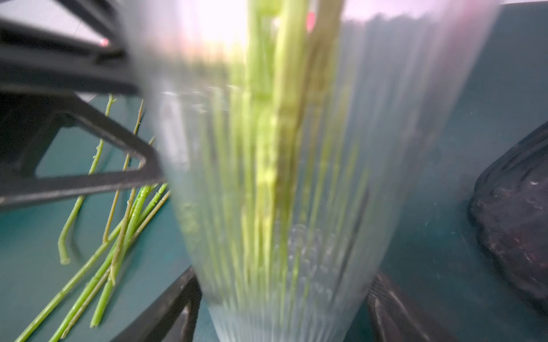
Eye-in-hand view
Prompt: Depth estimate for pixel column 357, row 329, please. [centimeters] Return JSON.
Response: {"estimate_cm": 12.1}

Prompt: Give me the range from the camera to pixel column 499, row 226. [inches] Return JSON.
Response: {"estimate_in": 4.7}

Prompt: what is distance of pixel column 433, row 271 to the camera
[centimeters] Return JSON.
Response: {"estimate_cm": 12.9}

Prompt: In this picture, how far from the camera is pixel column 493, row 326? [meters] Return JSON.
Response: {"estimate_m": 0.108}

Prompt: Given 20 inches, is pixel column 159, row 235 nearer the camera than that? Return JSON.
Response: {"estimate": true}

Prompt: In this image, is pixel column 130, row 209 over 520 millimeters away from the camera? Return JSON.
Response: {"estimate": false}

